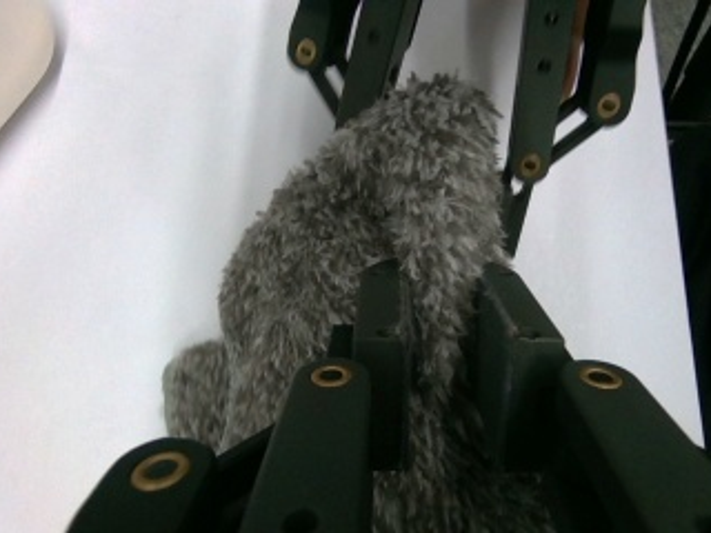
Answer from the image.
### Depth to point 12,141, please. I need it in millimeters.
Approx. 216 millimetres

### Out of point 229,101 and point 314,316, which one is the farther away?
Point 229,101

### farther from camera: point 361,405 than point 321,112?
No

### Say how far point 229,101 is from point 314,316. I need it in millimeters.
Approx. 146 millimetres

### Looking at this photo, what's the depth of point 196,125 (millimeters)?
Approx. 211 millimetres

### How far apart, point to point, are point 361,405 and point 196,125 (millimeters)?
Approx. 180 millimetres

